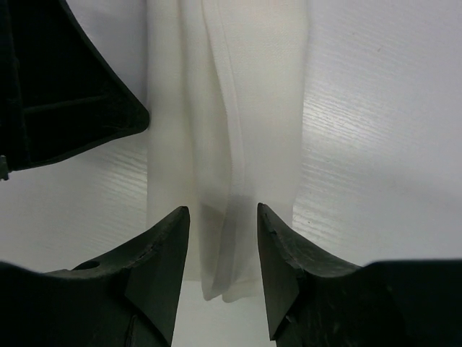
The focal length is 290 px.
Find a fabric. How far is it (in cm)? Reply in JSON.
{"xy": [227, 61], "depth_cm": 18.0}
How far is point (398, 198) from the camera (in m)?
0.213
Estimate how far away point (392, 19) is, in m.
0.188
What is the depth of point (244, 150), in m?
0.191
